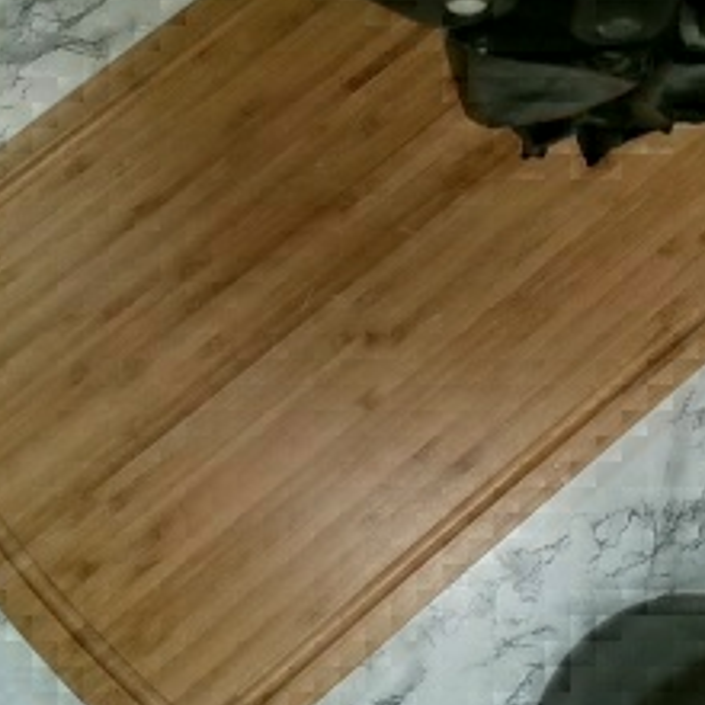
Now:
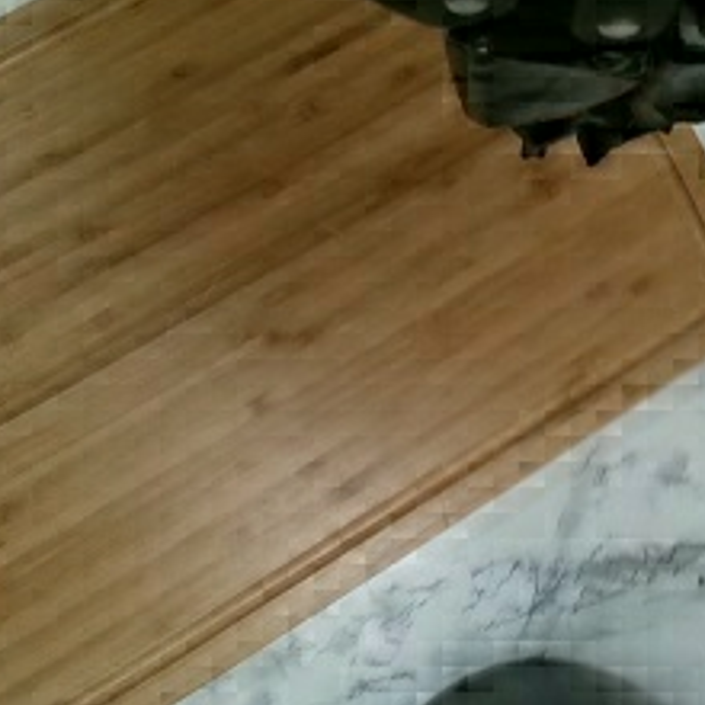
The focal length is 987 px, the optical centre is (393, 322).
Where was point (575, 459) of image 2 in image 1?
[671, 407]
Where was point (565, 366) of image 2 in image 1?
[649, 321]
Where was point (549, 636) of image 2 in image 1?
[675, 574]
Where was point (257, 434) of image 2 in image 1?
[372, 427]
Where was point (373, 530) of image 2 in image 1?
[493, 500]
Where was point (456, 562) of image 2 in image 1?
[575, 518]
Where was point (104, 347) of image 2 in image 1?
[220, 369]
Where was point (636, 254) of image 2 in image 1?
[699, 205]
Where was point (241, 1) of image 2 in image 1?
[292, 33]
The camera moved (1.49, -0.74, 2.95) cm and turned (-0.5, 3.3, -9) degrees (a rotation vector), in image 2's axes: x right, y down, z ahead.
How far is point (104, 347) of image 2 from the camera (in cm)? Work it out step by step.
Match in image 1: (220, 369)
Lens distortion: small
With the camera's turn undone = (220, 369) rotated by (0.5, -3.3, 9) degrees = (156, 328)
Shift in x = 156 - 104 = 52 px
Pixels from centre = 156 - 393 = -237 px
Depth = (focal length * move right - pixels from centre * move ahead) / shift = (987 * 1.49 - (-237) * 2.95) / 52 = (1470.63 - (-699.15)) / 52 = 2169.78 / 52 = 41.7 cm
